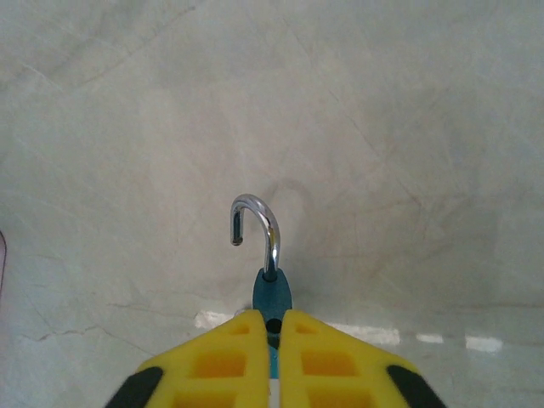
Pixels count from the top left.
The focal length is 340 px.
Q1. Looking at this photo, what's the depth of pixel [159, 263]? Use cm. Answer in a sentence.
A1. Along the camera's viewing axis, pixel [159, 263] is 13.9 centimeters out.

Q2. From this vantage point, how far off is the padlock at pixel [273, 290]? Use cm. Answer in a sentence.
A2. The distance from the camera to the padlock at pixel [273, 290] is 10.7 centimeters.

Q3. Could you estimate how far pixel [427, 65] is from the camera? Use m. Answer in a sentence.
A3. From the viewpoint of this photo, pixel [427, 65] is 0.089 meters away.

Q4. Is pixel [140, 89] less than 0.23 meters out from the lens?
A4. yes

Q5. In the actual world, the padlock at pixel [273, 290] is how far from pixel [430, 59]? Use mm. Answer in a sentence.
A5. In the real scene, the padlock at pixel [273, 290] and pixel [430, 59] are separated by 80 millimeters, point to point.

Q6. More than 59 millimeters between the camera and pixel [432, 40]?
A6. yes

